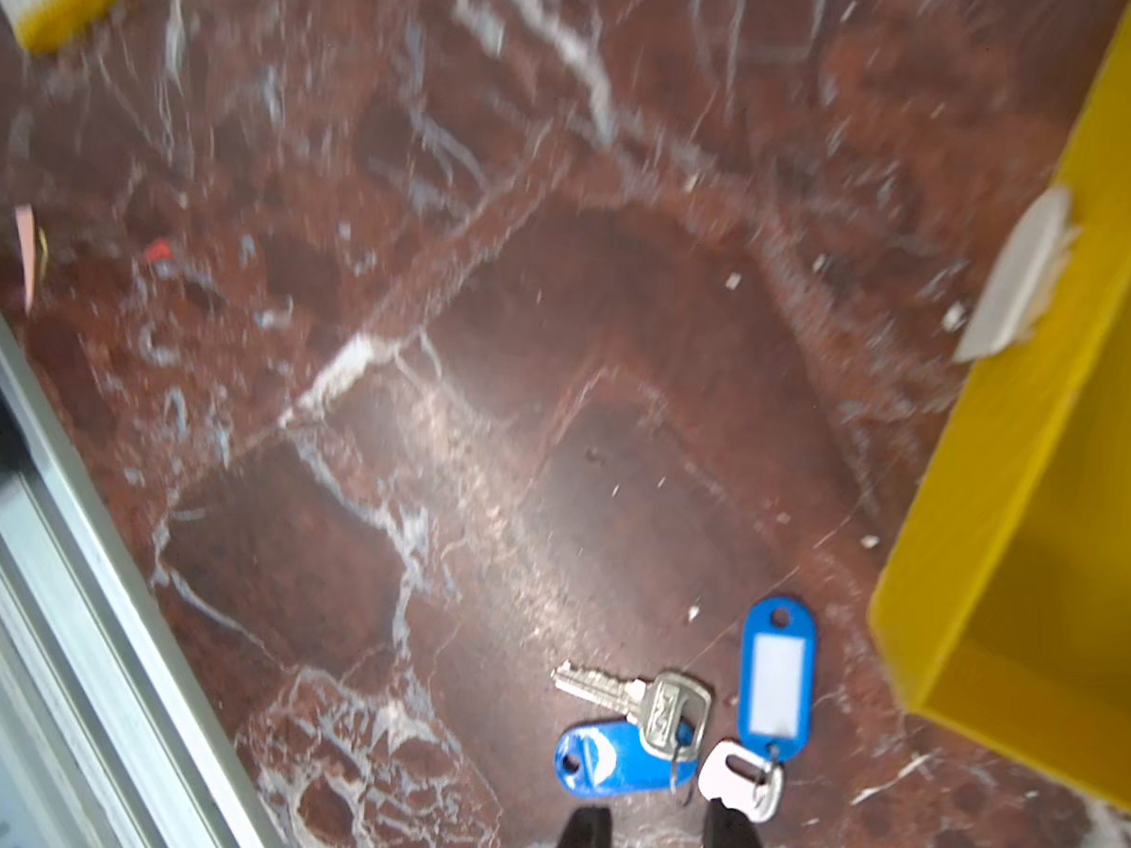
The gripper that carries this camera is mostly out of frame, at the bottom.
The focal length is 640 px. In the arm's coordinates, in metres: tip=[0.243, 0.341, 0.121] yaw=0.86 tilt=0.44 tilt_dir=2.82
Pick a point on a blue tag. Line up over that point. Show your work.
Blue tag: pixel (778, 629)
Going straight down, the gripper lands at: (719, 620)
Offset right in the picture ≈ 0.019 m
Offset up in the picture ≈ -0.002 m
Picture right, in the arm's axes = (cos(yaw), sin(yaw)) = (cos(0.86), sin(0.86)) = (0.652, 0.758)
Picture up, in the arm's axes = (-sin(yaw), cos(yaw)) = (-0.758, 0.652)
Move = offset right · picture right + offset up · picture up = 0.019 · (0.652, 0.758) + (-0.002) · (-0.758, 0.652) = (0.014, 0.013) m
Target = tip + move = (0.243, 0.341) + (0.014, 0.013) = (0.257, 0.354) m
Distance to move = √(0.014² + 0.013²) = 0.019 m
Lined up before the move (within 0.02 m)? 0.019 < 0.02, so yes
